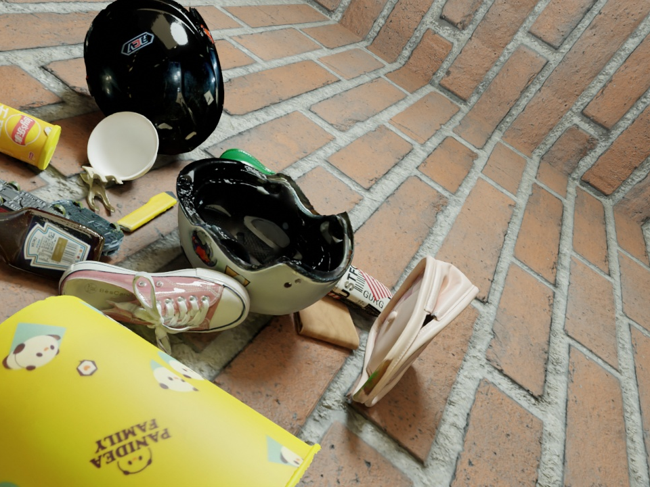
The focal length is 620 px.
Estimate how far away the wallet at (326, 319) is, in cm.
98.3
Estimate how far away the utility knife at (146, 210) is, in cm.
97.9
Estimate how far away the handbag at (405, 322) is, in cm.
88.3
